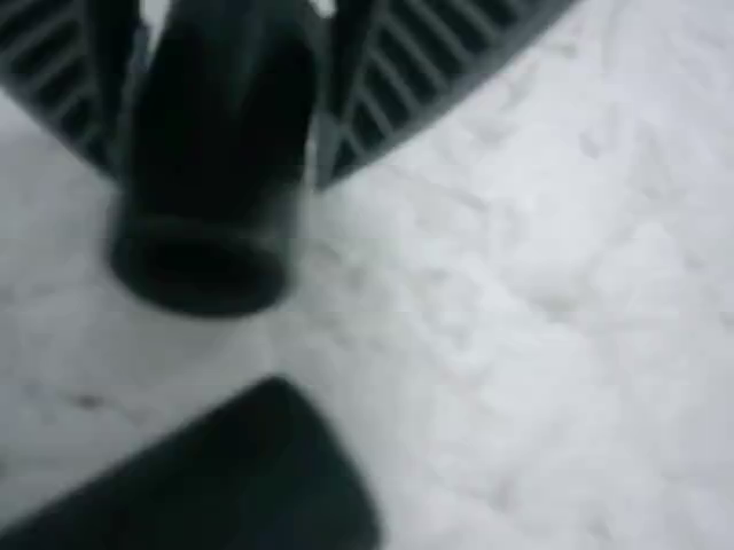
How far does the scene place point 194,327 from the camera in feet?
0.459

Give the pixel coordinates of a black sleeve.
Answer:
(247,481)
